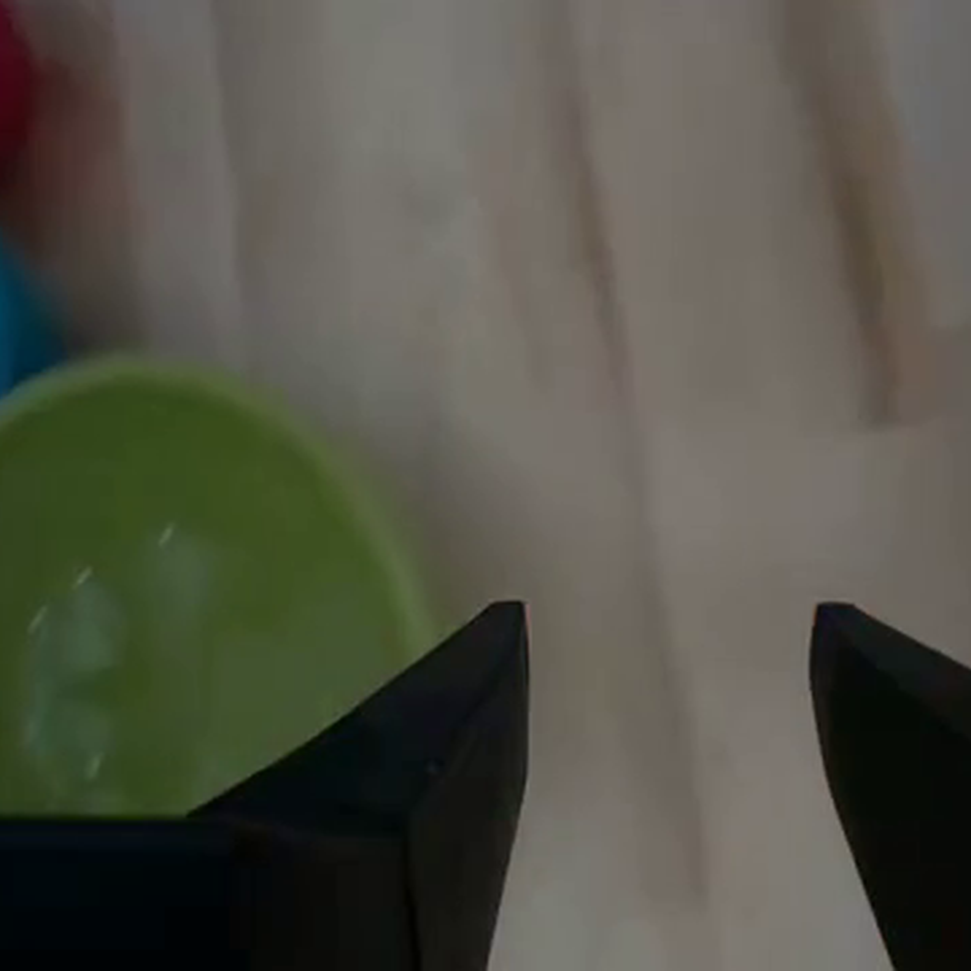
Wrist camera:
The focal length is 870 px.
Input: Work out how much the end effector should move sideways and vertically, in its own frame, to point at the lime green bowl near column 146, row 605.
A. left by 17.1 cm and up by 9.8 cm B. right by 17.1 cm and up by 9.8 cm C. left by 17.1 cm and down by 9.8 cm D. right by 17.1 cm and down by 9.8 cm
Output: C
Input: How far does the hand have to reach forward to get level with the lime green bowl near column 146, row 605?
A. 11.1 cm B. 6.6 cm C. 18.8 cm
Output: C
